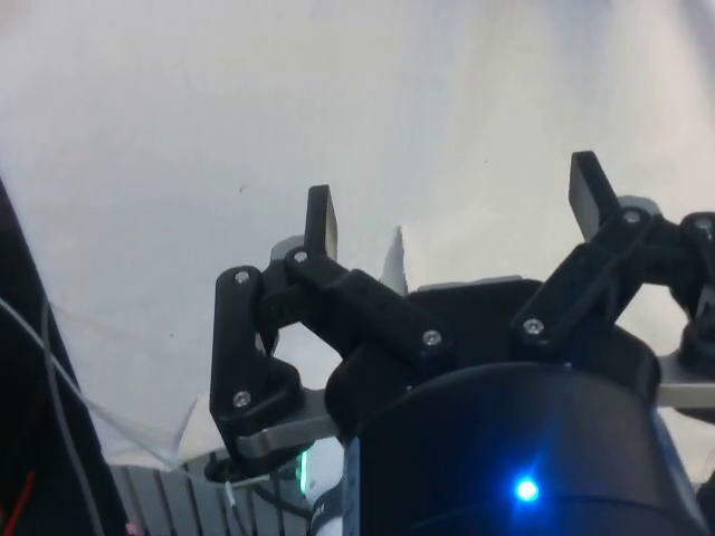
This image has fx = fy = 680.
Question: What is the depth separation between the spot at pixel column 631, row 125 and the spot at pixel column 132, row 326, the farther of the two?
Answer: 16.9 cm behind.

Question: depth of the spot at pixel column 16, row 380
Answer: Around 123.4 cm.

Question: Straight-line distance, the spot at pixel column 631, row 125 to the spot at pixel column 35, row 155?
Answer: About 52.6 cm.

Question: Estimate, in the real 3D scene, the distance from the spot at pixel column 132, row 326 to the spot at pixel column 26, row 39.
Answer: Around 31.9 cm, point to point.

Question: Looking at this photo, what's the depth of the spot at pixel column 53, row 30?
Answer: Its depth is about 54.5 cm.

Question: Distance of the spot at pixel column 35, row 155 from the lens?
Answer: It's 61.7 cm away.

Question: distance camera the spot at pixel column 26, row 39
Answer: About 54.9 cm.

